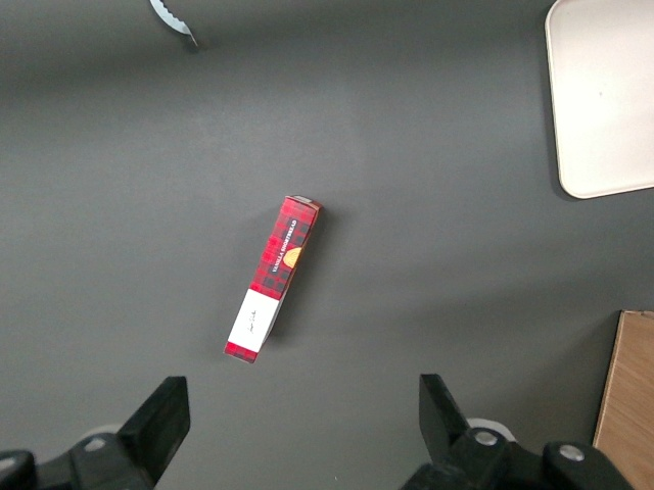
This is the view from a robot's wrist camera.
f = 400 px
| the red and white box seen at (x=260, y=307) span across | 4.2 cm. |
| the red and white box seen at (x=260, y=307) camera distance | 48.7 cm. |
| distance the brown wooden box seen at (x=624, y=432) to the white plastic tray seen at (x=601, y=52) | 50.7 cm. |
